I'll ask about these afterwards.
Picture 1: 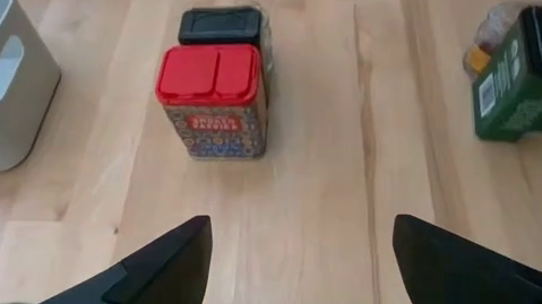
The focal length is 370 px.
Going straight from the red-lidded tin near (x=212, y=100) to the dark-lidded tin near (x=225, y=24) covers 0.062 metres.
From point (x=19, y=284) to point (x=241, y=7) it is 0.256 metres.
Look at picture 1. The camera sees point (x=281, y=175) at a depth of 0.287 metres.
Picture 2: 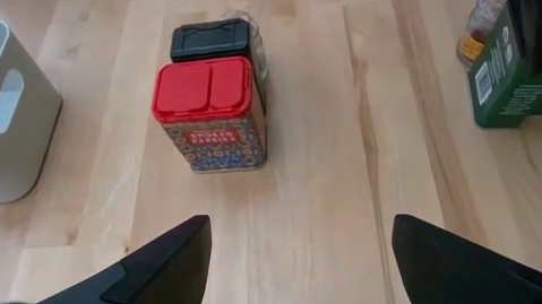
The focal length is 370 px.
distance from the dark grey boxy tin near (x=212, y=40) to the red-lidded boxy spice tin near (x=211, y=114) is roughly 0.060 metres
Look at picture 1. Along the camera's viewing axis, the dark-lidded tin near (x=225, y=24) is 0.256 metres out.
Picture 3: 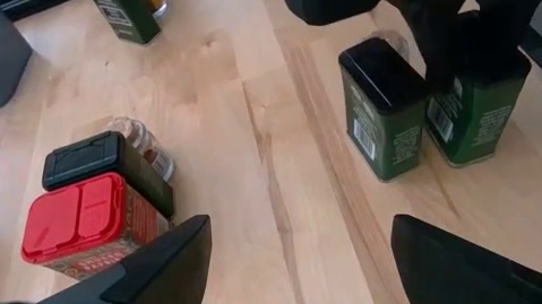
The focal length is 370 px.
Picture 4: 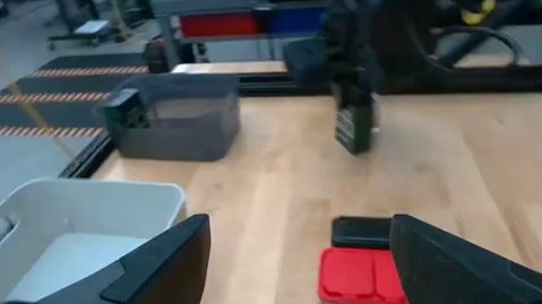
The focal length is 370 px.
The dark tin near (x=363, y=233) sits 0.289 metres from the camera.
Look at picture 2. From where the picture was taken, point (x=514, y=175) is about 0.266 metres away.
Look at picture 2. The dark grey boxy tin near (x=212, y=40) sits 0.258 metres from the camera.
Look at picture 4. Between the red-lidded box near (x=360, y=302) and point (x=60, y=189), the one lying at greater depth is point (x=60, y=189).
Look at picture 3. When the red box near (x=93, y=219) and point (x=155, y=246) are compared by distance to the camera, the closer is point (x=155, y=246).
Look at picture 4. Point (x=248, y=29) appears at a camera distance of 2.269 metres.
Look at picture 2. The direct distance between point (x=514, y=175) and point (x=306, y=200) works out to 0.152 metres.
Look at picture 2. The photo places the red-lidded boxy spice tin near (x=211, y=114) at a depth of 0.232 metres.
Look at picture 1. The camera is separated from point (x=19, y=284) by 0.257 metres.
